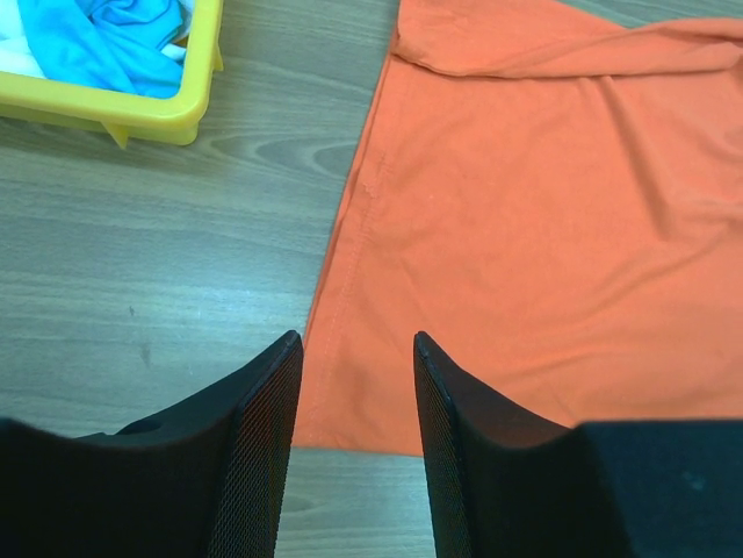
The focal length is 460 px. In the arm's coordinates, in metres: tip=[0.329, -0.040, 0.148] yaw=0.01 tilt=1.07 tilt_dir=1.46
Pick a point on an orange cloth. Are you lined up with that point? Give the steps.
Orange cloth: at (540, 214)
Going straight down, the gripper lands at: (318, 354)
Offset right in the picture ≈ 0.154 m
Offset up in the picture ≈ 0.097 m
Picture right, in the arm's axes = (cos(yaw), sin(yaw)) = (cos(0.01), sin(0.01)) = (1.000, 0.010)
Picture up, in the arm's axes = (-sin(yaw), cos(yaw)) = (-0.010, 1.000)
Move = offset right * picture right + offset up * picture up = 0.154 * (1.000, 0.010) + 0.097 * (-0.010, 1.000) = (0.153, 0.099) m
Target = tip + move = (0.329, -0.040) + (0.153, 0.099) = (0.482, 0.059) m
Length of the move = sqrt(0.153^2 + 0.099^2) = 0.182 m
Lined up (within 0.02 m)? 0.182 >= 0.02, so no
